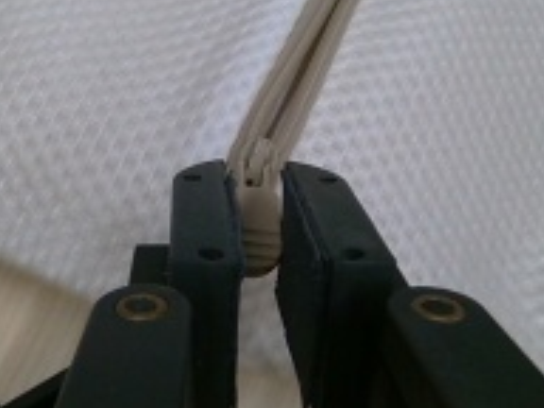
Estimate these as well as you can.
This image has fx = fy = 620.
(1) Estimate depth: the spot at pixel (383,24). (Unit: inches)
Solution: 6.8 inches.
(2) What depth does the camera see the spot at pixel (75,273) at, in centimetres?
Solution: Looks like 13.5 centimetres.
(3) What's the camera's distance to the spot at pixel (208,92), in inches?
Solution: Roughly 6.0 inches.
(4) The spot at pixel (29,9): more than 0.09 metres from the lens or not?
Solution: Yes.
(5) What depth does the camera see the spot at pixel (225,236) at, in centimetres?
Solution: Depth: 8.7 centimetres.
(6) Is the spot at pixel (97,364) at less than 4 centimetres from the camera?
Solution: No.
